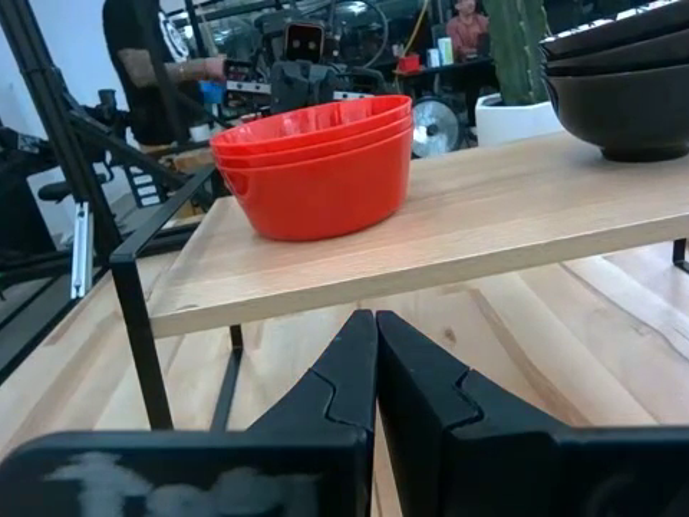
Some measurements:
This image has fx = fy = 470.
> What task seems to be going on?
Possibly handling or stacking bowls
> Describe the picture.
A black gripper faces a low wooden shelf holding stacks of red and black bowls, with a cactus in a white pot and a cluttered workspace behind.
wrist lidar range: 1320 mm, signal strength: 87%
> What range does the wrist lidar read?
1320 mm
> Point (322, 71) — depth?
About 52.4 centimeters
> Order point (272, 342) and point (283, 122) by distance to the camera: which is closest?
Point (283, 122)
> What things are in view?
Bowls, wooden shelf, gripper, potted cactus, equipment, people
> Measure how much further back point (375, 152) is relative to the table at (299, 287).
About 3.3 centimeters
